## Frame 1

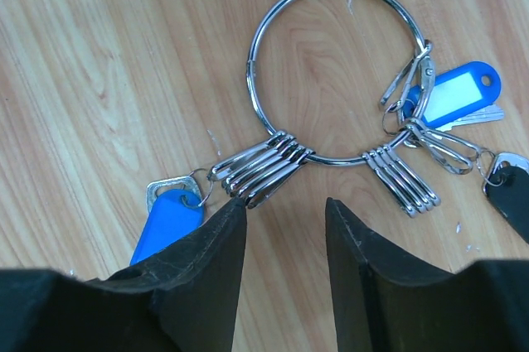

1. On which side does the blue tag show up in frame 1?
right
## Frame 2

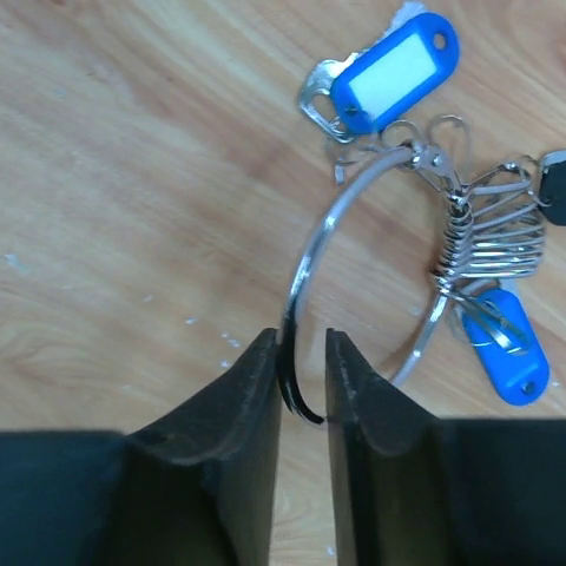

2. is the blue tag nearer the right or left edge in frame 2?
right
